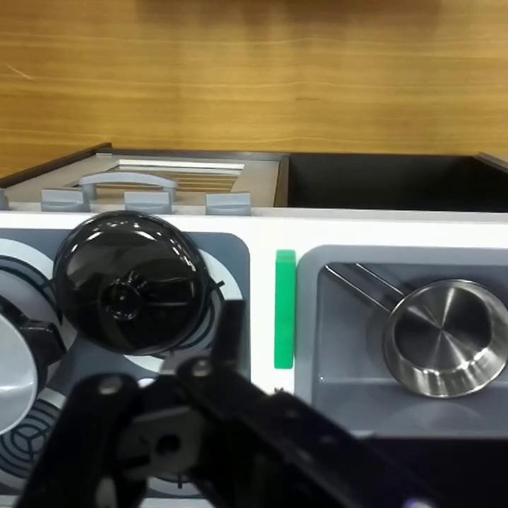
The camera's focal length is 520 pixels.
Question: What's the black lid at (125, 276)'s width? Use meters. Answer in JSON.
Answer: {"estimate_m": 0.12}

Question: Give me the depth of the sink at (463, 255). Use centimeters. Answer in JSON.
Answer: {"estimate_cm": 40}

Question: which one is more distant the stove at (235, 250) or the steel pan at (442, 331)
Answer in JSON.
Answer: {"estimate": "steel pan"}

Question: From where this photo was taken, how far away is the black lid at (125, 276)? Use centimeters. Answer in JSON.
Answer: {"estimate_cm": 40}

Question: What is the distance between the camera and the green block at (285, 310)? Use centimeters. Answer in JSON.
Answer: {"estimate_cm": 41}

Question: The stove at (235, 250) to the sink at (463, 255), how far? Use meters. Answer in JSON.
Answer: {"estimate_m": 0.18}

